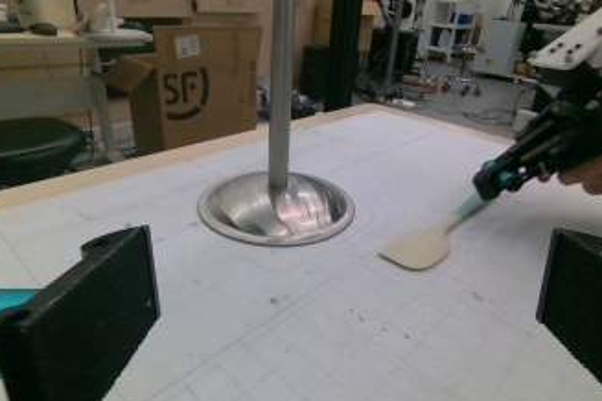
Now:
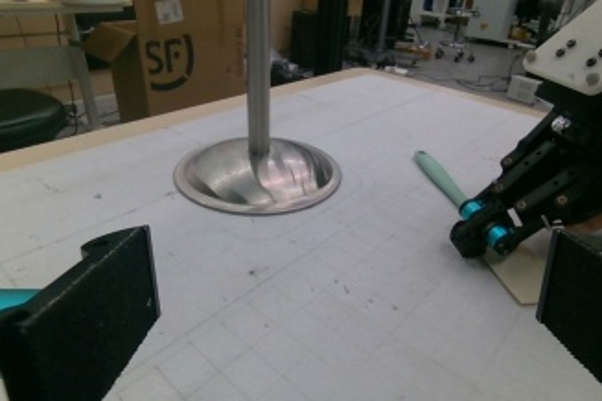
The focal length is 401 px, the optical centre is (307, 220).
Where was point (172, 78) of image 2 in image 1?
[187, 108]
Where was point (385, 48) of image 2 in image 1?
[393, 81]
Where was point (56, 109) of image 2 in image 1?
[77, 137]
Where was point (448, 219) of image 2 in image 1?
[457, 253]
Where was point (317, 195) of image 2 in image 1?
[332, 228]
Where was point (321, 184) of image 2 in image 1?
[335, 218]
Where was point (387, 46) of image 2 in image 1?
[395, 80]
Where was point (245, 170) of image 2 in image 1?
[264, 202]
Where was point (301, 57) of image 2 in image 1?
[311, 89]
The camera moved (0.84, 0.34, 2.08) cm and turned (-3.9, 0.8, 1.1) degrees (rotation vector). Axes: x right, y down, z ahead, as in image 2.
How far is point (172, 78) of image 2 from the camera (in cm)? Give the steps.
In image 1: (187, 108)
Lens distortion: small
With the camera's turn undone = (187, 108) rotated by (3.9, -0.8, -1.1) degrees = (176, 80)
Parallax in x = 176 - 172 = 4 px, too small to triangulate
Estimated depth ≈ 158.5 cm
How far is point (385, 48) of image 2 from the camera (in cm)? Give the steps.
In image 1: (393, 81)
Lens distortion: small
With the camera's turn undone = (393, 81) rotated by (3.9, -0.8, -1.1) degrees = (386, 48)
Parallax in x = 386 - 385 = 1 px, too small to triangulate
Estimated depth ≈ 359.3 cm
